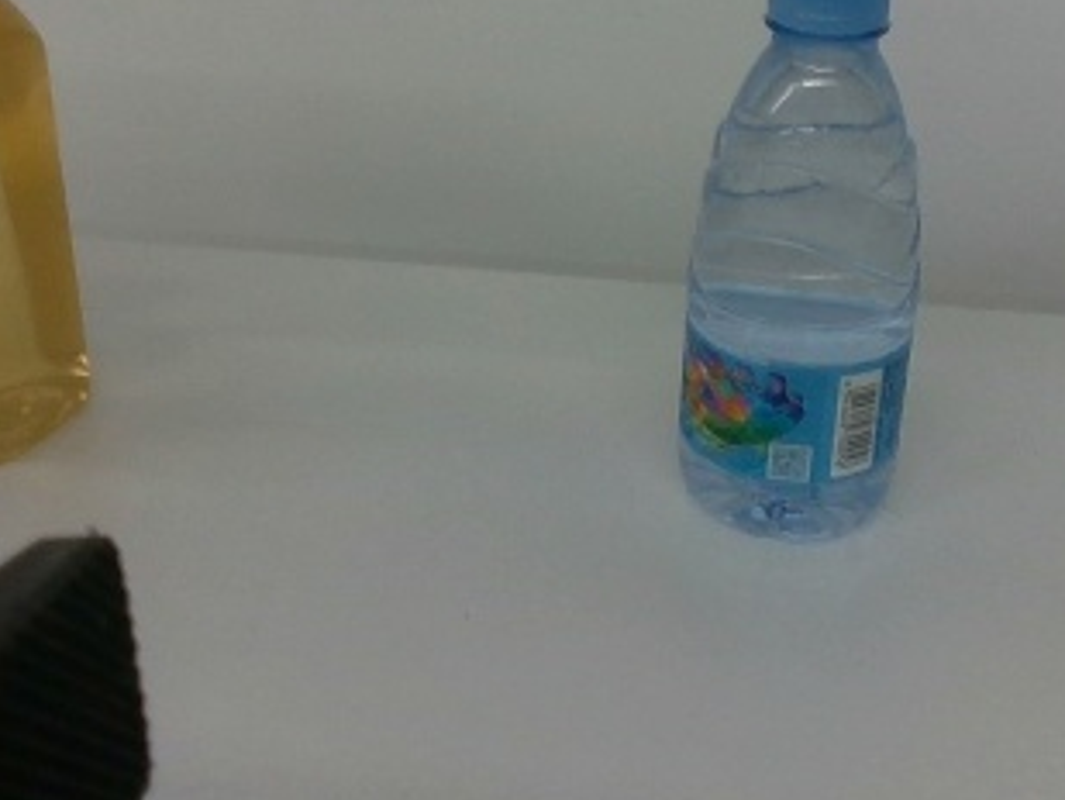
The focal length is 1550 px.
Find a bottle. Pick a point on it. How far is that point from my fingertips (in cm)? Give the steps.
Where the fingertips would meet: pixel (670, 676), depth ~ 11.9 cm
Bottle: pixel (801, 287), depth ~ 43.7 cm
Ahead = object depth - fingertip depth = 43.7 - 11.9 = 31.8 cm
Right of the fingertips ~ 5.6 cm
Down from the fingertips ~ -2.3 cm
Straight-line distance = sqrt(ahead**2 + right**2 + down**2) = sqrt(31.8**2 + 5.6**2 + (-2.3)**2) = 32.4 cm
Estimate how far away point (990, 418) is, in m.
0.543
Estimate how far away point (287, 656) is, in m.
0.411
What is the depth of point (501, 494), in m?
0.485
